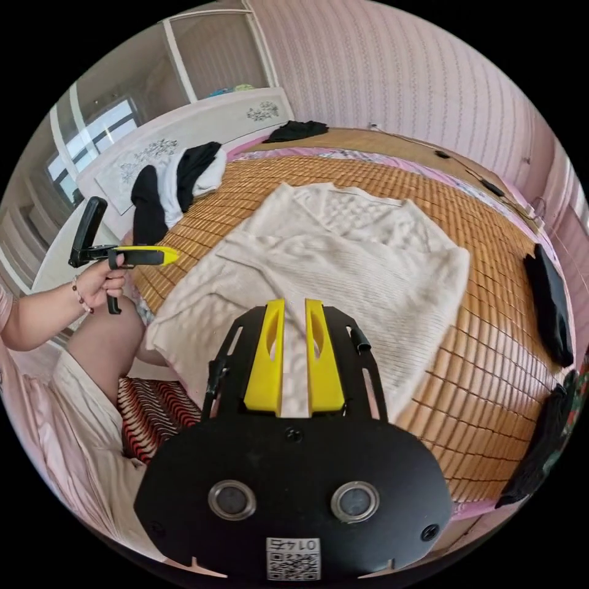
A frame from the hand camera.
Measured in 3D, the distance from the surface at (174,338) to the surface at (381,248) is 389mm.
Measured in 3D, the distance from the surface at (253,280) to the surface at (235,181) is 563mm.
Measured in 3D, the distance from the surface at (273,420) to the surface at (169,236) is 622mm.
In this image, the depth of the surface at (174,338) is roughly 250mm.
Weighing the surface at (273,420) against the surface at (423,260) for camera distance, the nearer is the surface at (273,420).
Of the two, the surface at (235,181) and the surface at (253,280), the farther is the surface at (235,181).
